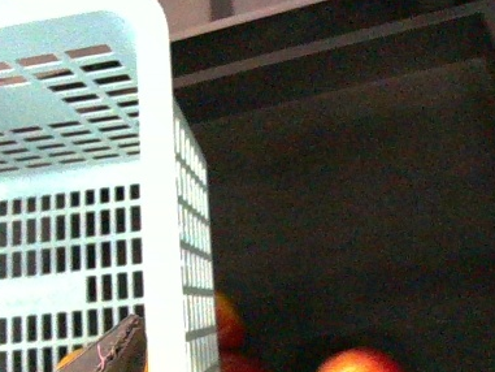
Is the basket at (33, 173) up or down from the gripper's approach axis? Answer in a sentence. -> For pointing at the basket at (33, 173), the required vertical shift in the gripper's own frame is down.
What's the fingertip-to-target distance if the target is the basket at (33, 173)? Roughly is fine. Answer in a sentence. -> The basket at (33, 173) is located 443 mm from the end effector's fingertips.
